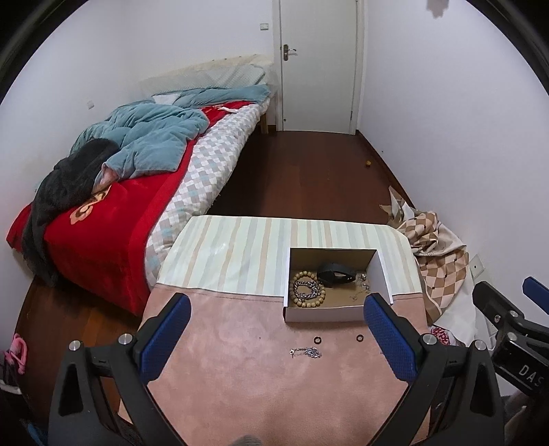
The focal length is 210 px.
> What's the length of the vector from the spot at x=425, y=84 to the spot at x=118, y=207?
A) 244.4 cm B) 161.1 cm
B
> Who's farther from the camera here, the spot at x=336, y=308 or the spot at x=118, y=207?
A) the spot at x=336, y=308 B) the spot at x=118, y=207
B
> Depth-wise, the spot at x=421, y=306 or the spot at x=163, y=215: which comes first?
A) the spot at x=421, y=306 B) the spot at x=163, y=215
A
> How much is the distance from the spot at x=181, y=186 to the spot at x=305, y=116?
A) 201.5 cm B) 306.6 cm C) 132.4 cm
A
